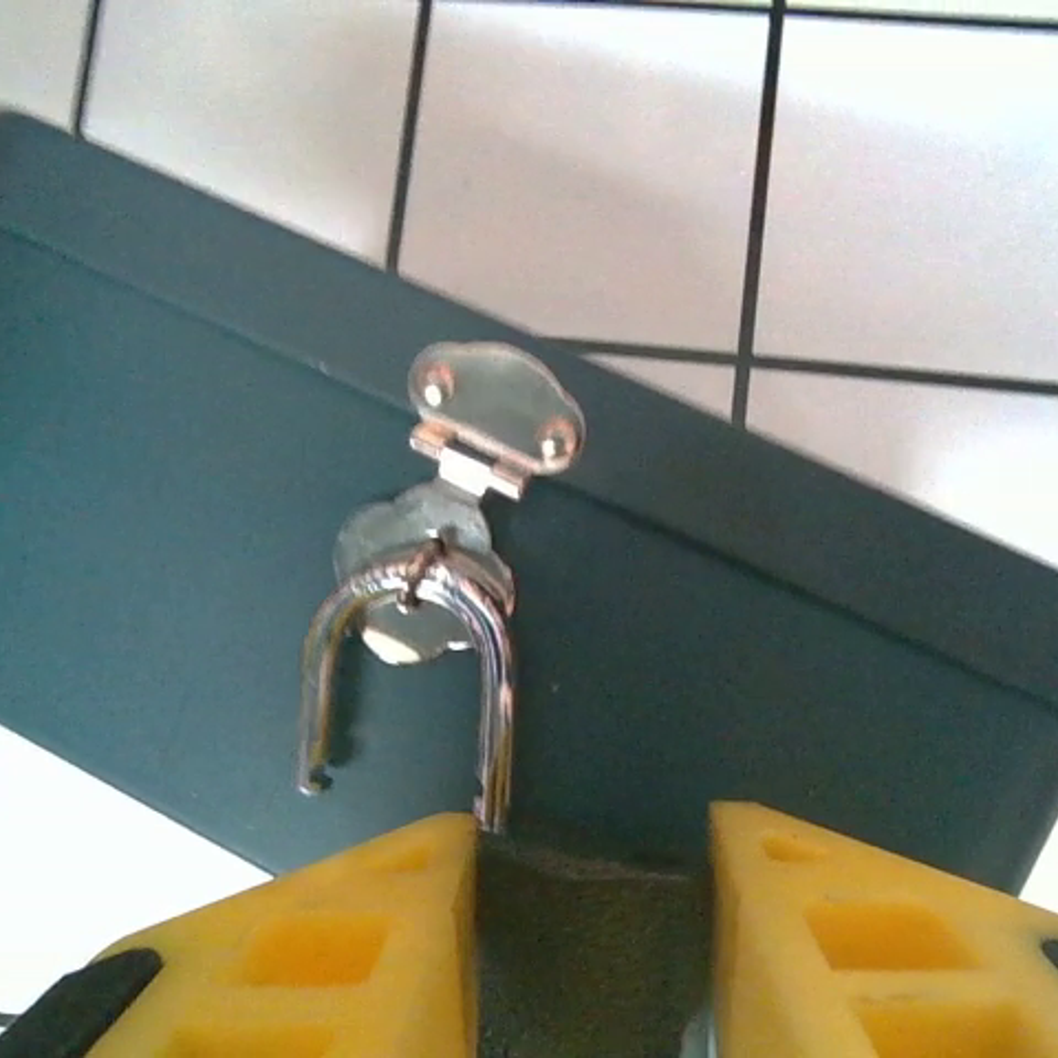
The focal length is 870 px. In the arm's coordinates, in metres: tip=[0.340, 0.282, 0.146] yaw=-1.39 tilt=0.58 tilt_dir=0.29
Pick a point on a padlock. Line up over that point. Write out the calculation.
Padlock: pixel (589, 953)
Spot straight below the gripper: (591, 859)
Offset right in the image ≈ 0.001 m
Offset up in the image ≈ -0.006 m
Image right, in the arm's axes = (cos(yaw), sin(yaw)) = (cos(-1.39), sin(-1.39)) = (0.180, -0.984)
Image up, in the arm's axes = (-sin(yaw), cos(yaw)) = (0.984, 0.180)
Move = offset right * image right + offset up * image up = 0.001 * (0.180, -0.984) + (-0.006) * (0.984, 0.180) = (-0.006, -0.002) m
Target = tip + move = (0.340, 0.282) + (-0.006, -0.002) = (0.334, 0.280) m
Distance to move = sqrt((-0.006)^2 + (-0.002)^2) = 0.006 m
Already lined up (within 0.02 m)? 0.006 < 0.02, so yes
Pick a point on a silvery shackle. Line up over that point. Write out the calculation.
Silvery shackle: pixel (497, 706)
Spot straight below the gripper: (591, 859)
Offset right in the image ≈ -0.012 m
Offset up in the image ≈ 0.015 m
Image right, in the arm's axes = (cos(yaw), sin(yaw)) = (cos(-1.39), sin(-1.39)) = (0.180, -0.984)
Image up, in the arm's axes = (-sin(yaw), cos(yaw)) = (0.984, 0.180)
Move = offset right * image right + offset up * image up = -0.012 * (0.180, -0.984) + 0.015 * (0.984, 0.180) = (0.013, 0.015) m
Target = tip + move = (0.340, 0.282) + (0.013, 0.015) = (0.353, 0.297) m
Distance to move = sqrt(0.013^2 + 0.015^2) = 0.01985 m
Already lined up (within 0.02 m)? 0.01985 < 0.02, so yes
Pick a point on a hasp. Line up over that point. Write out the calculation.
Hasp: pixel (497, 415)
Spot straight below the gripper: (591, 859)
Offset right in the image ≈ -0.011 m
Offset up in the image ≈ 0.051 m
Image right, in the arm's axes = (cos(yaw), sin(yaw)) = (cos(-1.39), sin(-1.39)) = (0.180, -0.984)
Image up, in the arm's axes = (-sin(yaw), cos(yaw)) = (0.984, 0.180)
Move = offset right * image right + offset up * image up = -0.011 * (0.180, -0.984) + 0.051 * (0.984, 0.180) = (0.048, 0.020) m
Target = tip + move = (0.340, 0.282) + (0.048, 0.020) = (0.388, 0.302) m
Distance to move = sqrt(0.048^2 + 0.020^2) = 0.052 m
Already lined up (within 0.02 m)? 0.052 >= 0.02, so no
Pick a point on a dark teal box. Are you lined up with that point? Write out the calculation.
Dark teal box: pixel (133, 508)
Spot straight below the gripper: (591, 859)
Offset right in the image ≈ -0.060 m
Offset up in the image ≈ 0.041 m
Image right, in the arm's axes = (cos(yaw), sin(yaw)) = (cos(-1.39), sin(-1.39)) = (0.180, -0.984)
Image up, in the arm's axes = (-sin(yaw), cos(yaw)) = (0.984, 0.180)
Move = offset right * image right + offset up * image up = -0.060 * (0.180, -0.984) + 0.041 * (0.984, 0.180) = (0.030, 0.066) m
Target = tip + move = (0.340, 0.282) + (0.030, 0.066) = (0.370, 0.348) m
Distance to move = sqrt(0.030^2 + 0.066^2) = 0.072 m
Lined up (within 0.02 m)? 0.072 >= 0.02, so no
